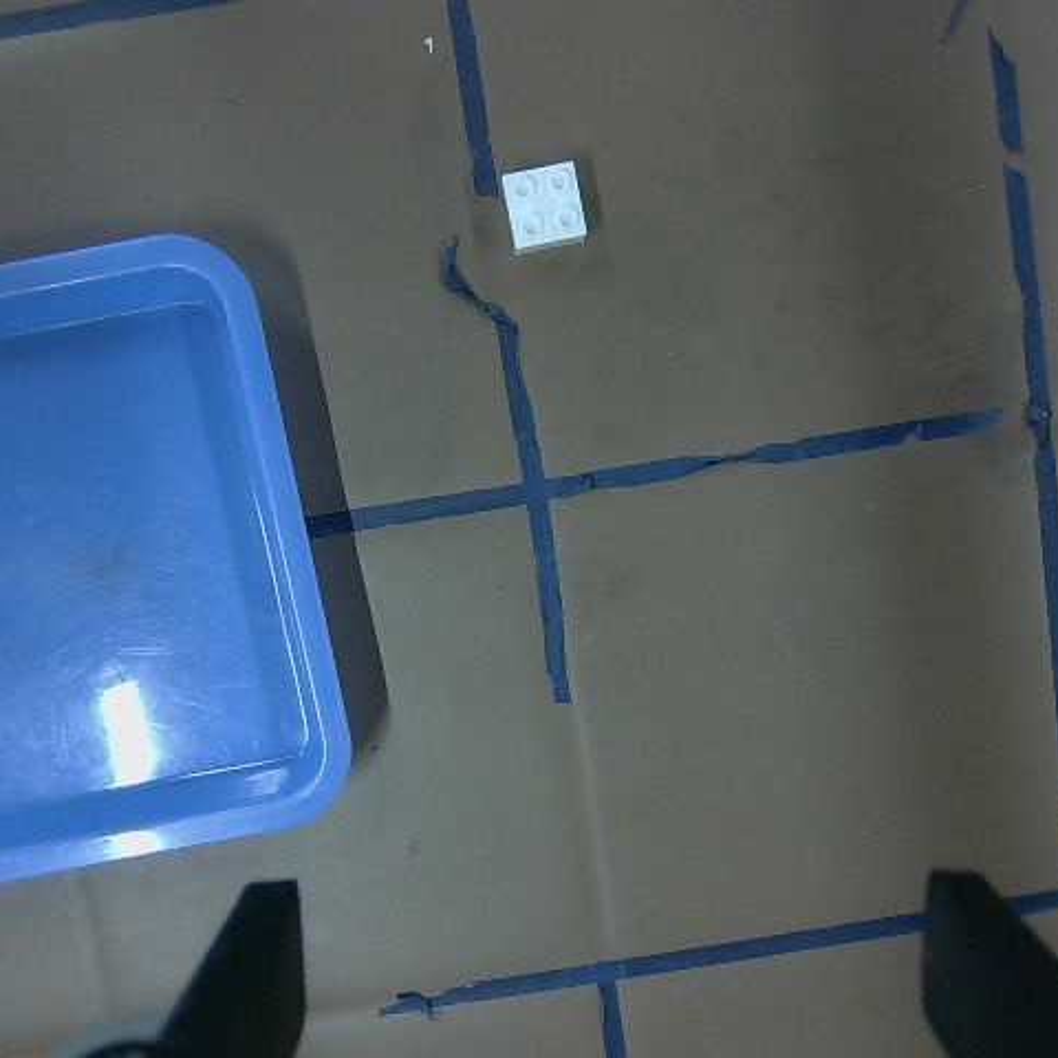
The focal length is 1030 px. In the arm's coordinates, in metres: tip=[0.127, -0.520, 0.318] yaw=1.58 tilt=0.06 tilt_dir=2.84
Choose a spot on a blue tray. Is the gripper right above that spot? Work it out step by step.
Blue tray: pixel (78, 671)
Going straight down, the gripper lands at: (546, 618)
Offset right in the picture ≈ -0.219 m
Offset up in the picture ≈ -0.020 m
Picture right, in the arm's axes = (cos(yaw), sin(yaw)) = (cos(1.58), sin(1.58)) = (-0.009, 1.000)
Picture up, in the arm's axes = (-sin(yaw), cos(yaw)) = (-1.000, -0.009)
Move = offset right × picture right + offset up × picture up = -0.219 × (-0.009, 1.000) + (-0.020) × (-1.000, -0.009) = (0.022, -0.219) m
New position = tip + move = (0.127, -0.520) + (0.022, -0.219) = (0.149, -0.739) m
Distance to move = √(0.022² + (-0.219)²) = 0.220 m
Lined up (within 0.02 m)? 0.220 ≥ 0.02, so no
